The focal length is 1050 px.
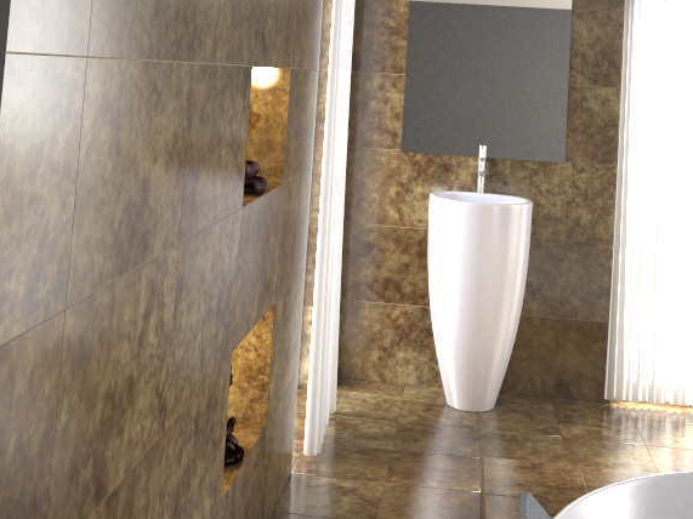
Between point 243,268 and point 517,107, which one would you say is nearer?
point 243,268

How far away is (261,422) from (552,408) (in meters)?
1.96

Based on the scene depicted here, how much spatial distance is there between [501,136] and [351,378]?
133 centimetres

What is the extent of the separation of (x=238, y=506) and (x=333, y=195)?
138 centimetres

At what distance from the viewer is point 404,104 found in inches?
196

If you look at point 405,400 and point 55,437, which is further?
point 405,400

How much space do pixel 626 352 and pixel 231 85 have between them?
10.2ft

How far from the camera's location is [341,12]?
4.00 metres

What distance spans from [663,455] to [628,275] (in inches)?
33.0

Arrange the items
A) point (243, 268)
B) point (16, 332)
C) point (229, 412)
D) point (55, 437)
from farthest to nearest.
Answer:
point (229, 412)
point (243, 268)
point (55, 437)
point (16, 332)

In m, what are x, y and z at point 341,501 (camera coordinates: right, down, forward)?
(-0.01, 0.77, 3.84)

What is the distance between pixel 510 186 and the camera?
4.99 m

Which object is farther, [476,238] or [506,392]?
[506,392]

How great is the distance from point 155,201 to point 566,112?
330cm

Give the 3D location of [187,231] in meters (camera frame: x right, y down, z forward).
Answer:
(-0.32, -0.06, 2.20)

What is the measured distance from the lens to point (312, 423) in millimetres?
4139

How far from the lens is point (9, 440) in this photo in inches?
56.5

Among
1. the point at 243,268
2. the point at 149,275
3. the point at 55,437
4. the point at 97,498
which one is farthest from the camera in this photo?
the point at 243,268

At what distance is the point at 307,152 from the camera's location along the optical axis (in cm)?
374

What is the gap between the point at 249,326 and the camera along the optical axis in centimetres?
298

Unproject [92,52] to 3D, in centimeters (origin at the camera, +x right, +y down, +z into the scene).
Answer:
(-37, -30, 152)

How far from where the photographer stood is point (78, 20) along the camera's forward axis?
145 centimetres

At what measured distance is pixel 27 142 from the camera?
134cm
